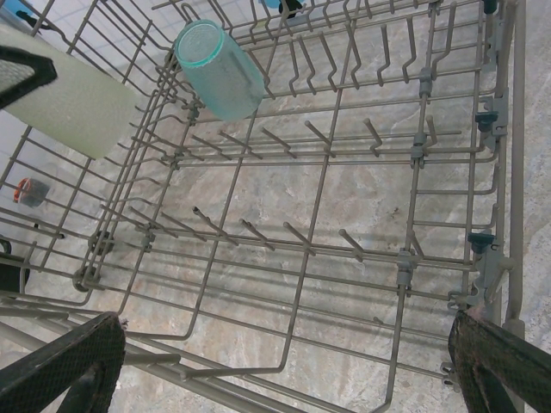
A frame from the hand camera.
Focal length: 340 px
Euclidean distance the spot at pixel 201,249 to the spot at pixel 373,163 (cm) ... 23
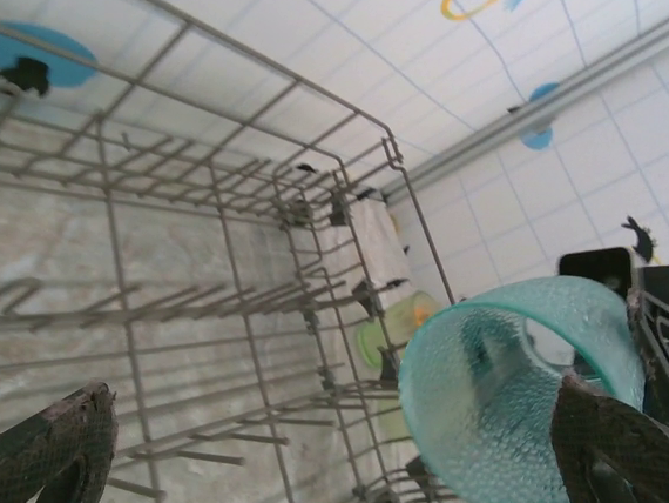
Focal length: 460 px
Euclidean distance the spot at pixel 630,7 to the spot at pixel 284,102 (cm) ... 46
